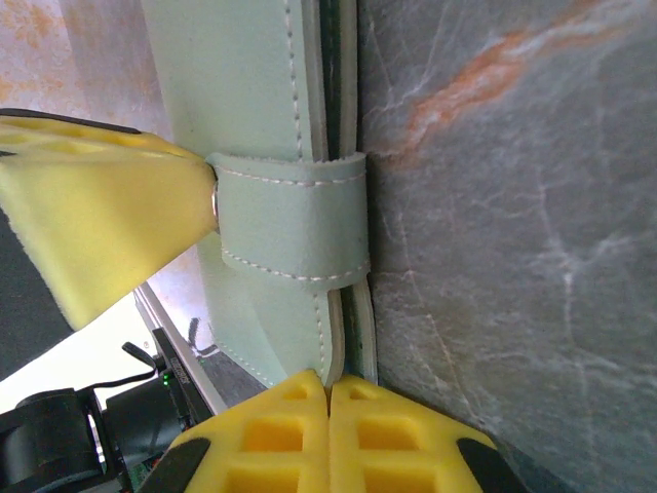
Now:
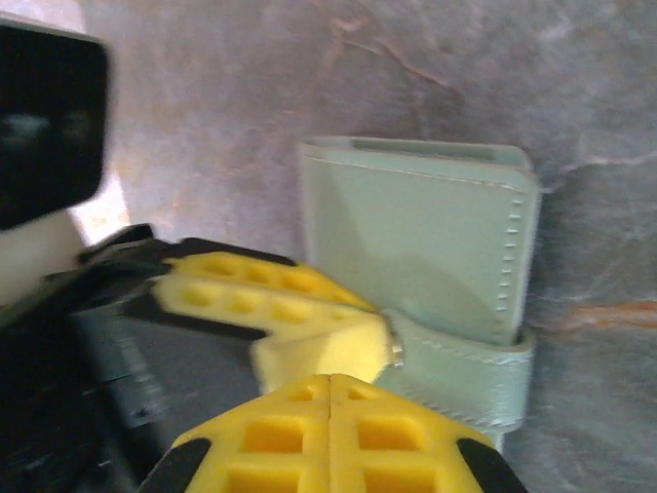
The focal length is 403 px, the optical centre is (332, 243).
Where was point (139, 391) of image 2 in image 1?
out of view
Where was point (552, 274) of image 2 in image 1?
[389, 66]
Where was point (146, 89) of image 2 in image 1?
[93, 28]
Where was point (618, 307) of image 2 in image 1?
[459, 80]
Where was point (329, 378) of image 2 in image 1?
moved
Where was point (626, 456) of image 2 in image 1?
[490, 319]
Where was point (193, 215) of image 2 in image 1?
hidden
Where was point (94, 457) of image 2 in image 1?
out of view
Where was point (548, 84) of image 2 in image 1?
out of view
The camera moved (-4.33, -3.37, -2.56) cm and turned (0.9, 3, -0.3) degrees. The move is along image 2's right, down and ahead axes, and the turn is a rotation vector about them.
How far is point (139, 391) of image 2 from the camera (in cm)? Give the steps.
Match in image 1: out of view, so can't triangulate
Depth ≈ 9.7 cm
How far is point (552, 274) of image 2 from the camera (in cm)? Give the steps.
Match in image 1: (389, 66)
Lens distortion: small
With the camera's turn undone = (389, 66) rotated by (-0.9, -3, 0.3) degrees = (368, 75)
Disparity in y = 75 - 274 = -199 px
Pixels from centre = 75 - 243 = -168 px
Depth = (focal length · move down - pixels from centre · move ahead) / disparity = (403 · (-3.37) - (-168) · (-2.56)) / (-199) = (-1358.11 - 430.08) / (-199) = -1788.19 / (-199) = 9.0 cm
